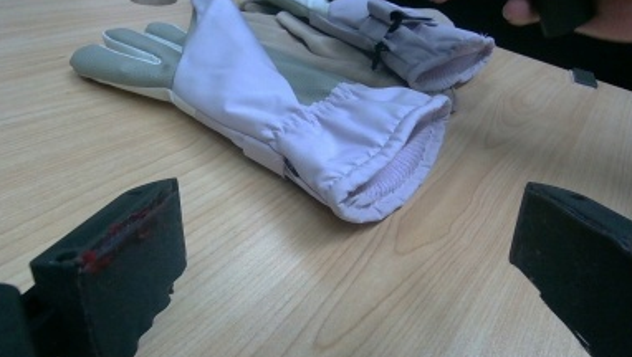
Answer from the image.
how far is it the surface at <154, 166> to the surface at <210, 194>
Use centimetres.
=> 3.8
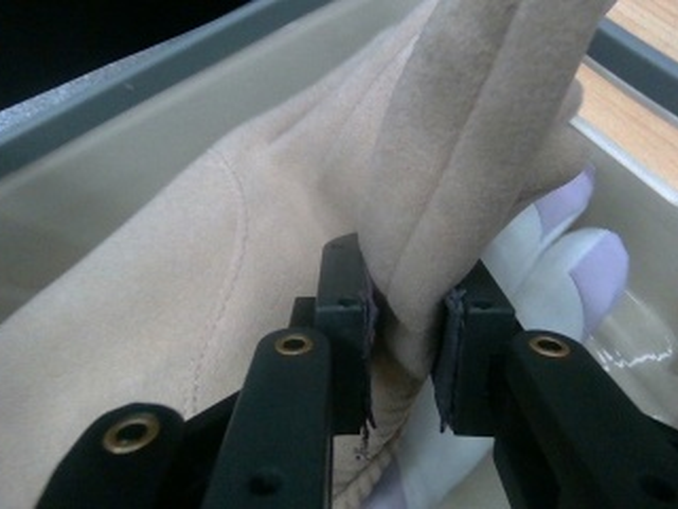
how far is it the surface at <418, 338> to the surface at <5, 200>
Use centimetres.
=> 15.1
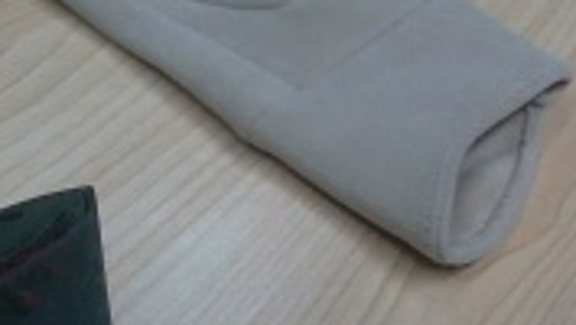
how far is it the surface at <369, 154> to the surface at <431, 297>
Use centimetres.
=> 4.0
